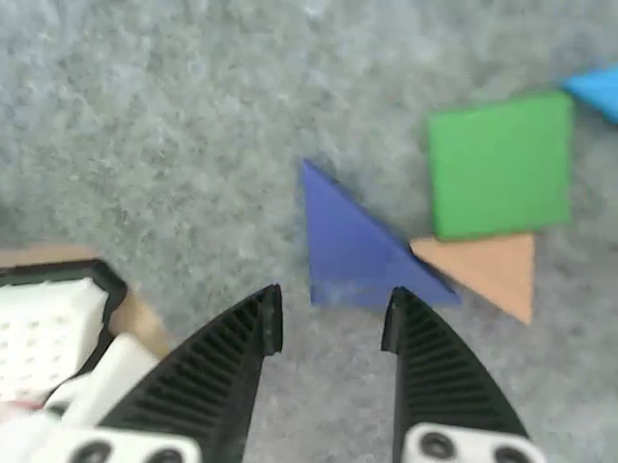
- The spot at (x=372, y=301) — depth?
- 0.151 meters
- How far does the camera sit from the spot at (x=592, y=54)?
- 0.117 meters
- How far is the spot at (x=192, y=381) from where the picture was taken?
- 0.090 meters
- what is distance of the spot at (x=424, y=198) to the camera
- 0.138 meters
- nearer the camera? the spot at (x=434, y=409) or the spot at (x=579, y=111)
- the spot at (x=434, y=409)
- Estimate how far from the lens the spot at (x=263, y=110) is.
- 0.129 meters
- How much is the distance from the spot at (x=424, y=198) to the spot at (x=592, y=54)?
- 0.058 meters
